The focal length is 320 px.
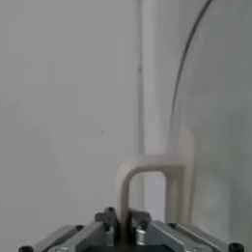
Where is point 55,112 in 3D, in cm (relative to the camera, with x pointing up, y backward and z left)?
(2.3, -54.3, 12.2)

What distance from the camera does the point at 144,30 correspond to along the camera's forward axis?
1.733ft

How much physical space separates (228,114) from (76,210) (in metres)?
0.381

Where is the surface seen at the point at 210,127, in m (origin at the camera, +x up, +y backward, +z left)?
(-0.002, -0.283, -0.073)

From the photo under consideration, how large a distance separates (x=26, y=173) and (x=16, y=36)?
9.20 inches

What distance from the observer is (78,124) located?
1.803ft

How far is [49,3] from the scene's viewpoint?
1.760ft

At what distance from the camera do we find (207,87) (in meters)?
0.289

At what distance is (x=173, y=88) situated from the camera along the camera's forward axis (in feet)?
1.257

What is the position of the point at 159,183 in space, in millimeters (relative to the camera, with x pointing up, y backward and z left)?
(-83, -457, -48)

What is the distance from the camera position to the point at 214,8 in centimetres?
27.1

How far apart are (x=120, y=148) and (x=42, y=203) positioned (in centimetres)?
16.7

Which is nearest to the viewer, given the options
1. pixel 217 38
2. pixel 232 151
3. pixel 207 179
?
pixel 232 151

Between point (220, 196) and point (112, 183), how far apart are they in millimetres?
304

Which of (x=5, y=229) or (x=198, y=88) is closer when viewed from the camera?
(x=198, y=88)

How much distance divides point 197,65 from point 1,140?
1.204ft

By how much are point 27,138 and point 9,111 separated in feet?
0.182

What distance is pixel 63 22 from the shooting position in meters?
0.541

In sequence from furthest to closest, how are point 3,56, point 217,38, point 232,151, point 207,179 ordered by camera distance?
point 3,56
point 207,179
point 217,38
point 232,151

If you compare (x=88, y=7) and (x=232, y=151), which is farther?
(x=88, y=7)

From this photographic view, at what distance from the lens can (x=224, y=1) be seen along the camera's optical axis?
0.253 meters

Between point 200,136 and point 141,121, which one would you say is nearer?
point 200,136

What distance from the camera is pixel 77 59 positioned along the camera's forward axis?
1.792 ft
